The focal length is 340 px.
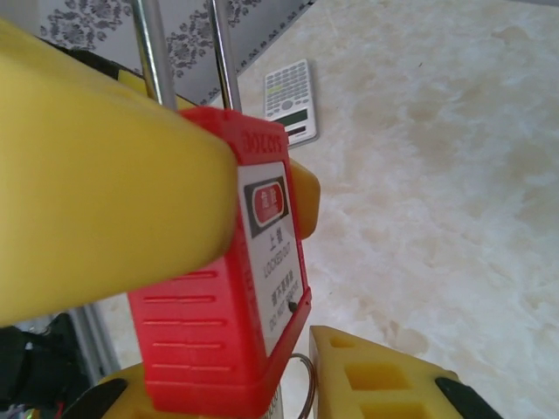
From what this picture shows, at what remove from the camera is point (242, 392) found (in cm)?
5.0

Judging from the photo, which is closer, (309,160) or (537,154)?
(537,154)

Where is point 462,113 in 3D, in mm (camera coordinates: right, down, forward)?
(216, -117, 402)

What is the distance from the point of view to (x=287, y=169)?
0.076m

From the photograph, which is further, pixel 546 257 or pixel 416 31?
pixel 416 31

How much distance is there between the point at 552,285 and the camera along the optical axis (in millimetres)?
287

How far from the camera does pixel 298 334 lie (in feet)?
0.230

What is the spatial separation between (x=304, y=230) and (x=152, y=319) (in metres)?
0.042

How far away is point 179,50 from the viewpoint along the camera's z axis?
2.096 ft

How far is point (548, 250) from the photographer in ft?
0.986

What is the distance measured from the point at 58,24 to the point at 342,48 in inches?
17.34

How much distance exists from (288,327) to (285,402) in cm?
31.4

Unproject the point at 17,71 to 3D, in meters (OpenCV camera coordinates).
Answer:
(-0.025, -0.014, 0.032)

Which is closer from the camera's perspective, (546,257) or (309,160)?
(546,257)

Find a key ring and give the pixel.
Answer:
(303, 384)

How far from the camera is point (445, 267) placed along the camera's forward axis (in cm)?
33.0

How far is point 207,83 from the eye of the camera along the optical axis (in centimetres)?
70.5

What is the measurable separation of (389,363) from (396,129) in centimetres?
40.6
